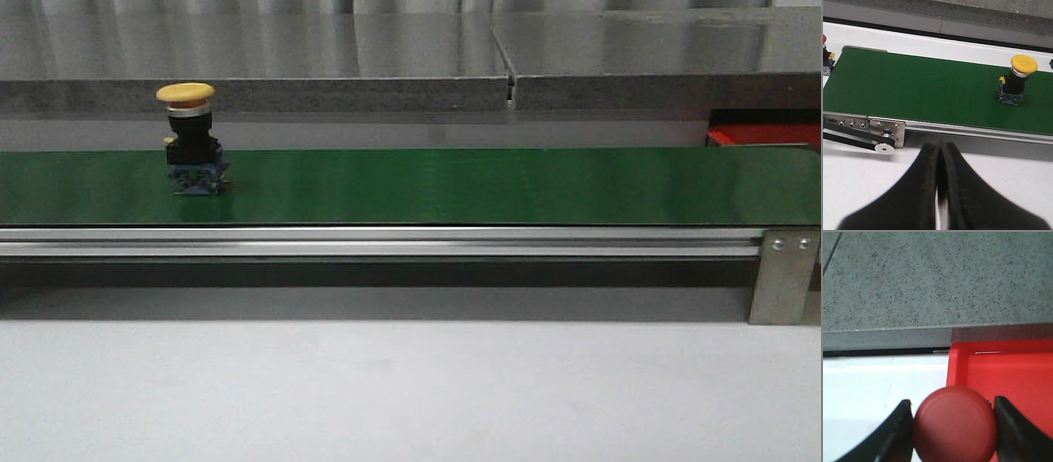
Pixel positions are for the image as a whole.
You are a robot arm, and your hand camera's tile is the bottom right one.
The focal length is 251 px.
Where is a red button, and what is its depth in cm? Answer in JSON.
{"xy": [956, 429], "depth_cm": 9.8}
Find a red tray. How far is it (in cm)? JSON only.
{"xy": [1045, 385], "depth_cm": 34.5}
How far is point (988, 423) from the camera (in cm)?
9.0
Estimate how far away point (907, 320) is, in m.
0.336
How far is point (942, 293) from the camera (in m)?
0.344
